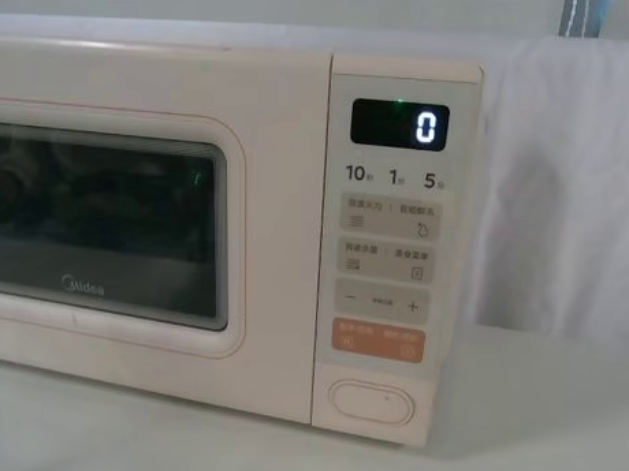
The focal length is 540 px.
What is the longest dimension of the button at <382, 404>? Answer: About 0.056 meters.
